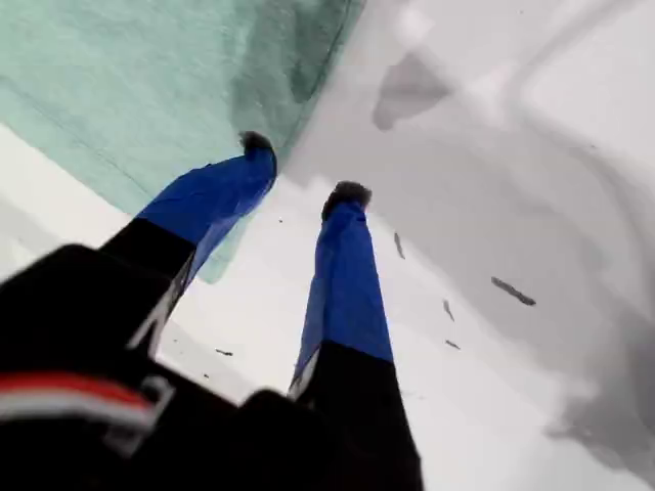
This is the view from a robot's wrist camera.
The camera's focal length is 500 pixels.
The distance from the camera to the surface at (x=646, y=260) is 16.2cm.
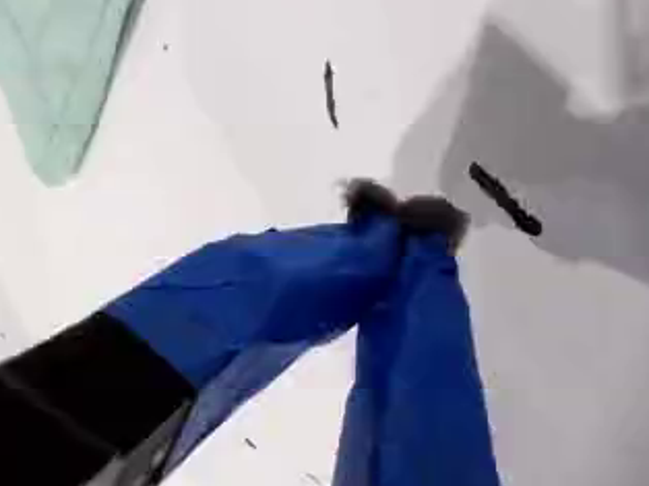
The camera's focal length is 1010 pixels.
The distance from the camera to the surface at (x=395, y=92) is 17.9cm.
